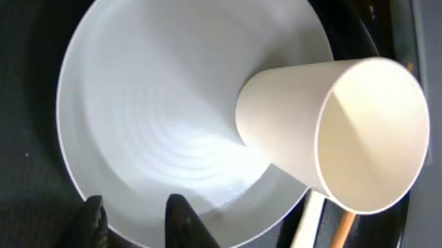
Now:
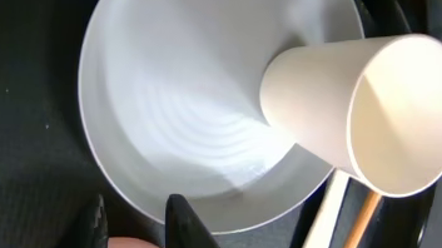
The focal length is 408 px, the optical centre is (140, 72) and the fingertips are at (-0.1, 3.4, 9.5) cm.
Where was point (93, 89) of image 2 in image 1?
[71, 115]
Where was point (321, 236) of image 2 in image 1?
out of view
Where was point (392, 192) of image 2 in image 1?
[362, 209]
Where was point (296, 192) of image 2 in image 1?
[274, 211]
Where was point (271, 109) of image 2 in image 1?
[246, 130]
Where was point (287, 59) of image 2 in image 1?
[260, 81]
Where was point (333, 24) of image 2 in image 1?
[303, 46]
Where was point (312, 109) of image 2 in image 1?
[285, 129]
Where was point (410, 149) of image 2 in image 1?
[378, 167]
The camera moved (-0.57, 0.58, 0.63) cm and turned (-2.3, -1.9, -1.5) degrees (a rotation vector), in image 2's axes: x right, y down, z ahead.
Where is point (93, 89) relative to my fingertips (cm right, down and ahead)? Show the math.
Same point in image 1: (71, 115)
Lens distortion: small
With the camera's turn undone = (71, 115) rotated by (2.3, 1.9, 1.5) degrees = (84, 97)
Parallax in x = 84 - 93 = -9 px, too small to triangulate
Estimated depth ≈ 22.5 cm
Right of the camera = (x - centre x) * depth / focal length = (93 - 140) * 22.5 / 408 = -2.6 cm
Down from the camera = (y - centre y) * depth / focal length = (89 - 72) * 22.5 / 408 = 0.9 cm
Offset = (right, down, depth) - fingertips = (-2.6, 0.9, 22.5) - (-0.1, 3.4, 9.5) = (-2.5, -2.5, 13.0) cm
Is that point where the fingertips would close? no
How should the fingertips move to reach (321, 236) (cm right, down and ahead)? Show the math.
Same point in image 1: out of view, so can't triangulate
Estimated depth ≈ 28.1 cm
Right of the camera ≈ 12.6 cm
Down from the camera ≈ 11.4 cm
Offset = (right, down, depth) - fingertips = (12.6, 11.4, 28.1) - (-0.1, 3.4, 9.5) = (12.7, 8.0, 18.6) cm
Is that point where the fingertips would close? no
